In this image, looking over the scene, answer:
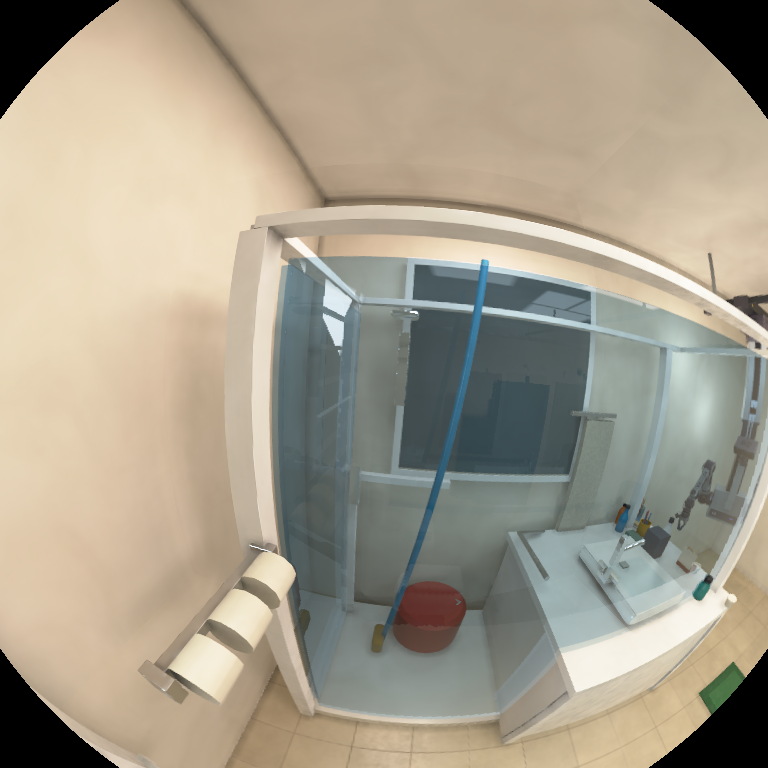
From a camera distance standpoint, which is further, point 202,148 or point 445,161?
point 445,161

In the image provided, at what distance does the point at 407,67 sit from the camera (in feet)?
1.538

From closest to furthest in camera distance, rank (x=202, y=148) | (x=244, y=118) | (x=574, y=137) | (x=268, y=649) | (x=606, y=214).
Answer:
(x=202, y=148) → (x=244, y=118) → (x=574, y=137) → (x=268, y=649) → (x=606, y=214)

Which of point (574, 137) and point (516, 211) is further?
point (516, 211)

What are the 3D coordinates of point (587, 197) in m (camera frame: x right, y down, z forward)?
(1.058, -0.970, 0.958)

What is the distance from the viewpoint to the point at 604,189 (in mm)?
835

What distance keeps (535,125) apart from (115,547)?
71.08 inches

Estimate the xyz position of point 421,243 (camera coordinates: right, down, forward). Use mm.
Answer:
(208, -781, 1419)

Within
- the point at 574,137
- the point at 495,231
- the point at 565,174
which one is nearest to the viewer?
the point at 495,231

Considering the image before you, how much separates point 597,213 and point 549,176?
0.453m

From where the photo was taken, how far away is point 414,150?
3.089 ft

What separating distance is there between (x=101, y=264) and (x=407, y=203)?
4.999 ft

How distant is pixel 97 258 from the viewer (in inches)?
11.89

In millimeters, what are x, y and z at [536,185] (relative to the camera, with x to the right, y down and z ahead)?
(767, -998, 1018)

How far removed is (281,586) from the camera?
1.428 feet

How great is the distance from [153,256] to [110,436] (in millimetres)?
418

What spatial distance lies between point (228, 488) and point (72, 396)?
0.663 metres

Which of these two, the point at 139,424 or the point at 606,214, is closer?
the point at 139,424

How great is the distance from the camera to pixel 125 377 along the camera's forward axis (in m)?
0.432

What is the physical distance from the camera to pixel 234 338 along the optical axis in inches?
18.90

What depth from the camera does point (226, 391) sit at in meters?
0.493

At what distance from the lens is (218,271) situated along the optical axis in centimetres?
71.3

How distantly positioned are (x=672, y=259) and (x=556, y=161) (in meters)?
1.392
